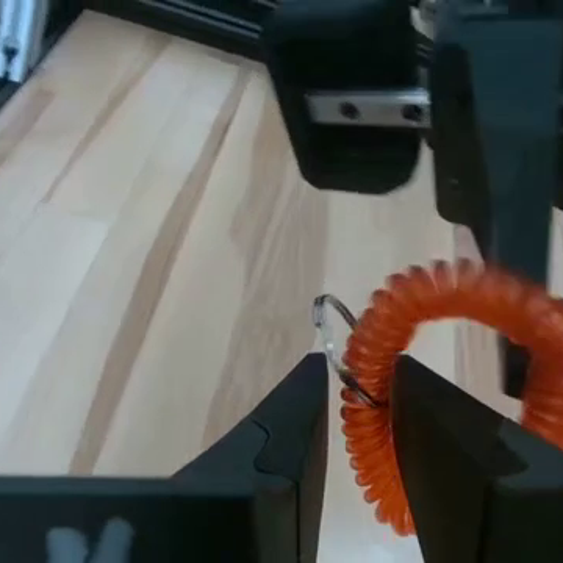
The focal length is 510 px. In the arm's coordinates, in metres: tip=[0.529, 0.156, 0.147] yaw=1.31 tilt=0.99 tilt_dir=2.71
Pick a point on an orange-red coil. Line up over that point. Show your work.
Orange-red coil: at (487, 296)
Going straight down, the gripper lands at: (359, 371)
Error right in the picture ≈ 0.014 m
Error up in the picture ≈ 0.004 m
Picture right, in the arm's axes = (cos(yaw), sin(yaw)) = (cos(1.31), sin(1.31)) = (0.258, 0.966)
Picture up, in the arm's axes = (-sin(yaw), cos(yaw)) = (-0.966, 0.258)
Move = error right × picture right + error up × picture up = 0.014 × (0.258, 0.966) + 0.004 × (-0.966, 0.258) = (0.000, 0.015) m
Goal = tip + move = (0.529, 0.156) + (0.000, 0.015) = (0.529, 0.171) m
Distance to move = √(0.000² + 0.015²) = 0.015 m
Lined up to begin with (within 0.02 m)? 0.015 < 0.02, so yes
